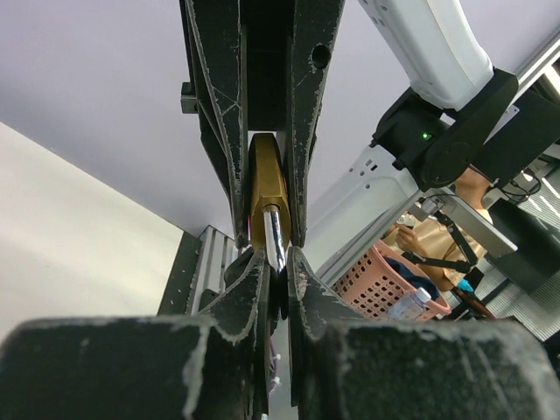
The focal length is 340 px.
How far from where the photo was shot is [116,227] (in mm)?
522

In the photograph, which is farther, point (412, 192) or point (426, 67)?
point (412, 192)

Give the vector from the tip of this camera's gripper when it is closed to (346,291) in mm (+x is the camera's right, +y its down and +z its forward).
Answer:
(148, 179, 671)

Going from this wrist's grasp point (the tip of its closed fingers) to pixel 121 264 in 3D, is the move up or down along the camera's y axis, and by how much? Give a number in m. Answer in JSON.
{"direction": "down", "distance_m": 0.057}

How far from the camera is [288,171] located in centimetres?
14.5

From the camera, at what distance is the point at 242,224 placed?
14.5cm

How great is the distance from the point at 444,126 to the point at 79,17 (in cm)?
58.1

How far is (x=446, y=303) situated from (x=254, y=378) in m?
0.926

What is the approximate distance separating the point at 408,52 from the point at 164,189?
0.535m

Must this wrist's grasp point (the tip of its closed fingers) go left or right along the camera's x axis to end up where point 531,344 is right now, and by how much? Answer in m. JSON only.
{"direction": "right", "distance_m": 0.026}

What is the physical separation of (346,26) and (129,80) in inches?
15.48

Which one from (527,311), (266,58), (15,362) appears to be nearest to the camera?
(15,362)

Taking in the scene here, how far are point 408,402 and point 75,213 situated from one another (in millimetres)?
553

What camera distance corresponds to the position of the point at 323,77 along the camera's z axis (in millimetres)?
139

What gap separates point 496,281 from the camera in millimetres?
3462

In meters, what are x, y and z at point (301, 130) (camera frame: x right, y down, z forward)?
(0.007, -0.032, 0.141)

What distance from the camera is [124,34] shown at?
56.2cm

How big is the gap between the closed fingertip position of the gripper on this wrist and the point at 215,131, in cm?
6.4

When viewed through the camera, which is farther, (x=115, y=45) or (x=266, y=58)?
(x=115, y=45)

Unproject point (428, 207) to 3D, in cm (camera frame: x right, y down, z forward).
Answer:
(39.3, -0.4, 93.6)

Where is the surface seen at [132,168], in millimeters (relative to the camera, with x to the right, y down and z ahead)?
(-297, -79, 660)

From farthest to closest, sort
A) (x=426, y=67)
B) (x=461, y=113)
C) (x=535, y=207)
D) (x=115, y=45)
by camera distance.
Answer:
1. (x=535, y=207)
2. (x=115, y=45)
3. (x=461, y=113)
4. (x=426, y=67)

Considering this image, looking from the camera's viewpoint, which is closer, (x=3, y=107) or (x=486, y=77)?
(x=486, y=77)

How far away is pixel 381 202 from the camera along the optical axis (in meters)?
0.377

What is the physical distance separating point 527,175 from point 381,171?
1.937 feet

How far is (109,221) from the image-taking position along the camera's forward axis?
52.2 cm

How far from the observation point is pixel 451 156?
1.142ft
